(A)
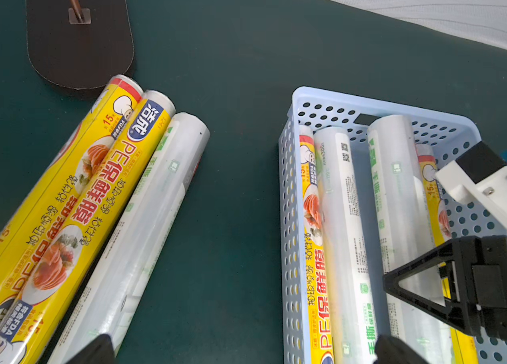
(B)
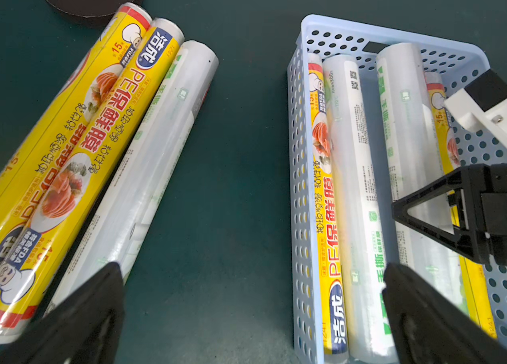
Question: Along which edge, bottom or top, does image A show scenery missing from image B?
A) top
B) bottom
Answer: A

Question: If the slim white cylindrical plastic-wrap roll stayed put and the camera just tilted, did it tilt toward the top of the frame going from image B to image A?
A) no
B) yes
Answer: B

